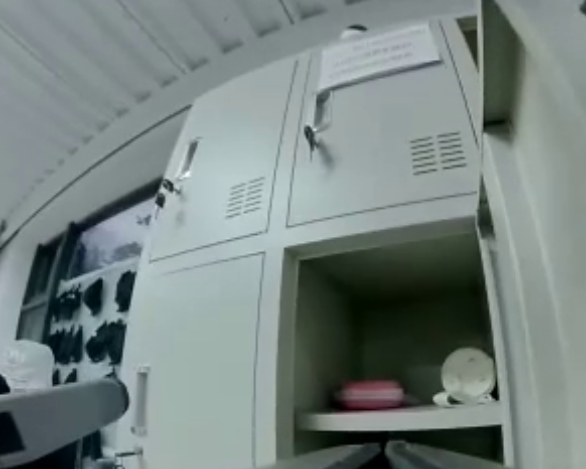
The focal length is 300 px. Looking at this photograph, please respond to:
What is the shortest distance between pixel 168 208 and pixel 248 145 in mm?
199

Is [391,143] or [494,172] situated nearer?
[494,172]

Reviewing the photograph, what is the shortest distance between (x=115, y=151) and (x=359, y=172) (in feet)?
7.610

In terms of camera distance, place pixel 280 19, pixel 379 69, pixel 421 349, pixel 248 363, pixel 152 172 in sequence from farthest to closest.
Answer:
pixel 152 172, pixel 280 19, pixel 421 349, pixel 379 69, pixel 248 363

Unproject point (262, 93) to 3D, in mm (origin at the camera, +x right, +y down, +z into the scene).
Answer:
(-70, -291, 640)

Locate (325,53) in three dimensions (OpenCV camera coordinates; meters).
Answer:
(0.049, -0.377, 0.611)

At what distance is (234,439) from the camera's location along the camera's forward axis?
32.4cm

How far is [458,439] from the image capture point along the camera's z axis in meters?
0.480

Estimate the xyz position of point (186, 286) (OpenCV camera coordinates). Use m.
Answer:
(-0.169, 0.077, 0.483)

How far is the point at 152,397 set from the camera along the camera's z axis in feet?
1.388

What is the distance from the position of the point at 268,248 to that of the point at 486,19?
0.355 meters

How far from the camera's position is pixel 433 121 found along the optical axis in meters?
0.394

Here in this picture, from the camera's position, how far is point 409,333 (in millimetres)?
638

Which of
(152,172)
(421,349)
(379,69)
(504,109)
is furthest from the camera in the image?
(152,172)

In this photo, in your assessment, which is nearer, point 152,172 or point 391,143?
point 391,143

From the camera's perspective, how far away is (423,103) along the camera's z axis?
420 mm

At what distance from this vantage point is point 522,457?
0.166 meters

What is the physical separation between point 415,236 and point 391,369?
0.418m

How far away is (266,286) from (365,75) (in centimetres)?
39.2

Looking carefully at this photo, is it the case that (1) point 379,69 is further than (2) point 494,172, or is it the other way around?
(1) point 379,69

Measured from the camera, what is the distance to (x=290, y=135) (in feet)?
1.716

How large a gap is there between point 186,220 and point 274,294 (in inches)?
10.35

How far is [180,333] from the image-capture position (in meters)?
0.447
